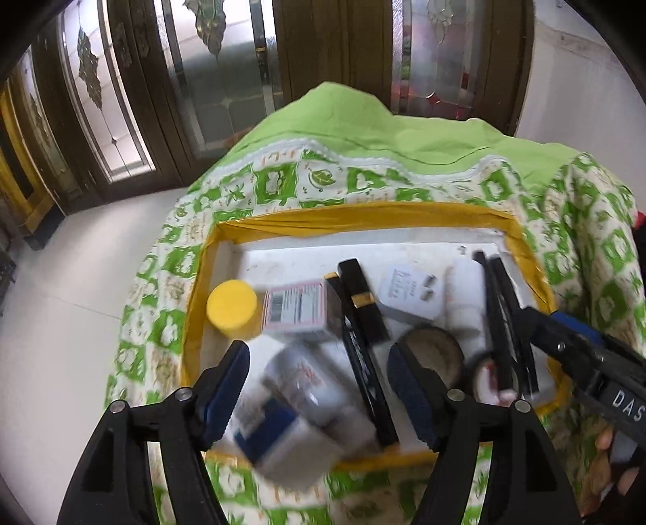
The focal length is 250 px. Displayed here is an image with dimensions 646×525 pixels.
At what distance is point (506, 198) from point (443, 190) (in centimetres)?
8.4

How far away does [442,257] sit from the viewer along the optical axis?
0.725 ft

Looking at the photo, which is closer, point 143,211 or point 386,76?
point 386,76

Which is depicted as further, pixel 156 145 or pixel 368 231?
pixel 156 145

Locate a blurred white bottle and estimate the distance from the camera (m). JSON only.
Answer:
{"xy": [315, 384], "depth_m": 0.140}

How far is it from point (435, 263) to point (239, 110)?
1.066 m

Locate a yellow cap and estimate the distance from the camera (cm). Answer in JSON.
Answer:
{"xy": [231, 309], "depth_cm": 17.0}

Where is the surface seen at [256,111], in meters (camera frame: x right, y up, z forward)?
(-0.269, 0.714, 0.863)

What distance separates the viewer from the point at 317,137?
0.773 feet

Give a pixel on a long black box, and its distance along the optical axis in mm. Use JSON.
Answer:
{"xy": [363, 343], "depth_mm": 172}

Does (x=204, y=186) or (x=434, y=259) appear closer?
(x=434, y=259)

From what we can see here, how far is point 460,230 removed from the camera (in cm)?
21.7

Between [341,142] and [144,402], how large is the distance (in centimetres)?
32.1

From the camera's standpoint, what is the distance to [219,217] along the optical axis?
24.3cm

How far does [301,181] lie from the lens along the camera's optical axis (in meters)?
0.231

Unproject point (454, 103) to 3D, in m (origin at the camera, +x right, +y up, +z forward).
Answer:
(0.547, 0.712, 0.707)

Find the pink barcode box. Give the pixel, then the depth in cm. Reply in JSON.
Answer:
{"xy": [297, 309], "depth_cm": 16.1}

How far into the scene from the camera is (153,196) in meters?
1.192

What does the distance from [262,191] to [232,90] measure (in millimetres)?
936

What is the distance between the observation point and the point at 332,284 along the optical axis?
0.654 feet

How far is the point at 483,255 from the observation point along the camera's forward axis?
0.693 ft
